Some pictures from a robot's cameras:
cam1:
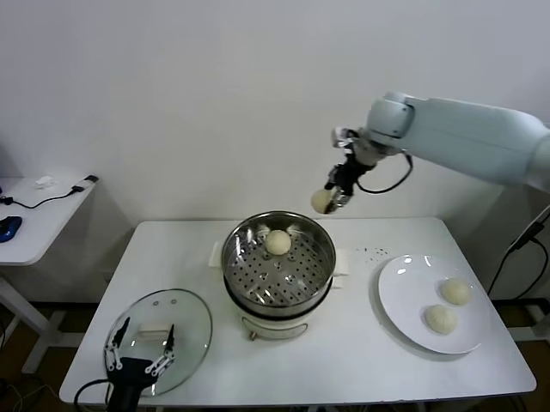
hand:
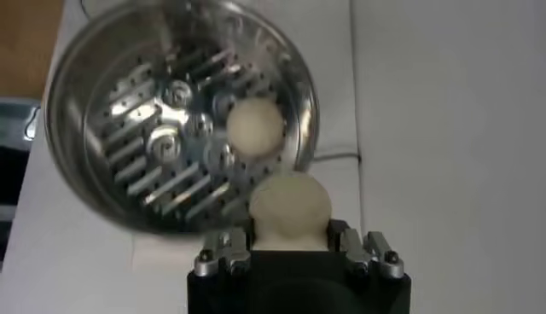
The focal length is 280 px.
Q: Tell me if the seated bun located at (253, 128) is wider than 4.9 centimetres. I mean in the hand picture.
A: yes
